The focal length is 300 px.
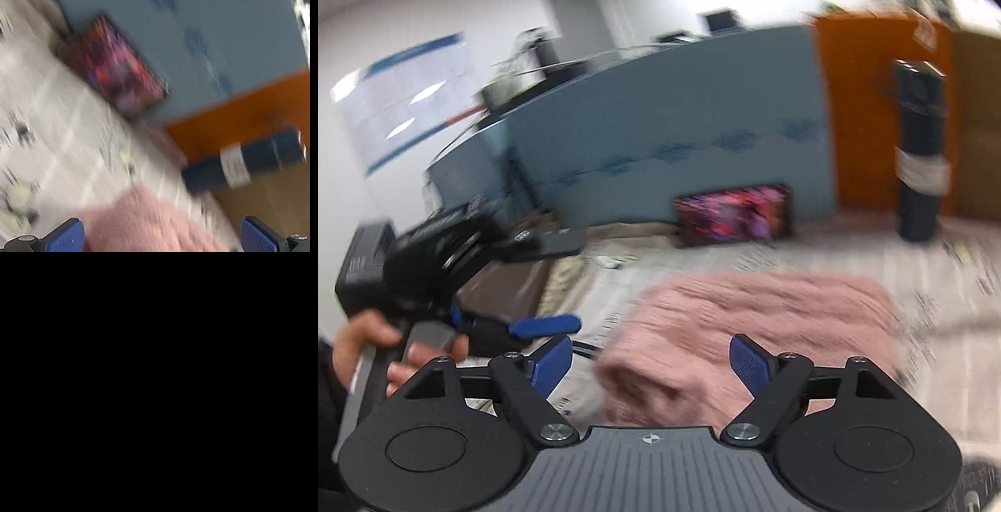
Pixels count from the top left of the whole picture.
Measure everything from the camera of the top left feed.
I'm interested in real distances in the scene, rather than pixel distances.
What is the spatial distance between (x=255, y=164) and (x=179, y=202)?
14.3cm

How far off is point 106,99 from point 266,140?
0.892 feet

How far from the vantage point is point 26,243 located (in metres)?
0.09

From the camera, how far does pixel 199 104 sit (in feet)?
1.50

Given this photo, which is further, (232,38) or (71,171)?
(232,38)

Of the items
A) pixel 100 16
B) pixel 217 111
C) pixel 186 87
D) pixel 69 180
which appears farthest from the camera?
pixel 217 111

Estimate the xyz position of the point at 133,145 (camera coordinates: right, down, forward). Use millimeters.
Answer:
(-29, 27, 409)

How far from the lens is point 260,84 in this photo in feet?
1.42

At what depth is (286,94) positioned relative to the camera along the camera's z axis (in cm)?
48.9

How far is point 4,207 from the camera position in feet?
0.63

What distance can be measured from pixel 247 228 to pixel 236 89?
1.112ft

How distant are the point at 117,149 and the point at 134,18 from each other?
0.16 m

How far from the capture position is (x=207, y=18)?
340 mm

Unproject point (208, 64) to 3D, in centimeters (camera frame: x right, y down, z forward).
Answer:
(7.1, -8.4, 39.7)

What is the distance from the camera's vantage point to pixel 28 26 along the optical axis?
11.45 inches

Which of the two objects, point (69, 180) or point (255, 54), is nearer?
point (69, 180)

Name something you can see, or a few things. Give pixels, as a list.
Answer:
- pink sweater (155, 250)

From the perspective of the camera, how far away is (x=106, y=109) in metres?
0.38
